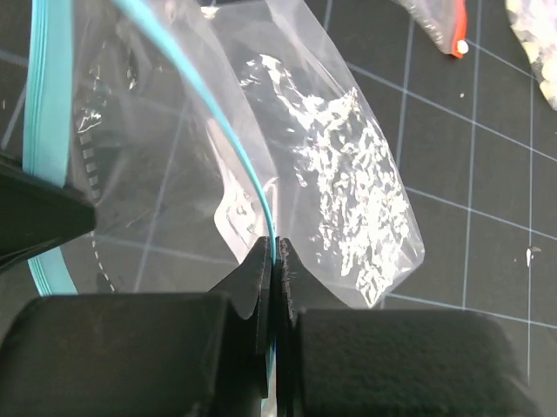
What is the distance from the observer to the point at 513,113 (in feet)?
1.423

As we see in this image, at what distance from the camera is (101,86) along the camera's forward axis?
26.1 centimetres

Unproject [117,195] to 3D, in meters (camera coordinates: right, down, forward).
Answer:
(-0.119, -0.010, 0.248)

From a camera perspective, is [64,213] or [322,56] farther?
[322,56]

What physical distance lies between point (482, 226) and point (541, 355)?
0.543 ft

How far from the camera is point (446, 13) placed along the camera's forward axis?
0.398 metres

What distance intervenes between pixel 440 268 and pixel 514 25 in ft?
1.167

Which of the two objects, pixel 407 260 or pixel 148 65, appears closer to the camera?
pixel 148 65

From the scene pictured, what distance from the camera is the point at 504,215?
1.308 feet

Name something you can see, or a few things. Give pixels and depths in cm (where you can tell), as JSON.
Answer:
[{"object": "bag", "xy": [339, 174], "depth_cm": 32.5}, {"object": "zipper", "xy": [256, 181]}]

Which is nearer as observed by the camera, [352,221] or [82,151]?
[82,151]

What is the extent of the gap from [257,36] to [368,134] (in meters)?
0.141

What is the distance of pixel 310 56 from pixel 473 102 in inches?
8.78

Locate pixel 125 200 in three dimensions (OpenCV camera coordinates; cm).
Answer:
(-11.3, -0.6, 24.9)

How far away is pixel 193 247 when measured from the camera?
26.2cm

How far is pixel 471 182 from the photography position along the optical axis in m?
0.386

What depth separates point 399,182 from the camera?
0.347m

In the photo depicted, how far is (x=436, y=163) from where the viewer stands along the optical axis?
37.0cm
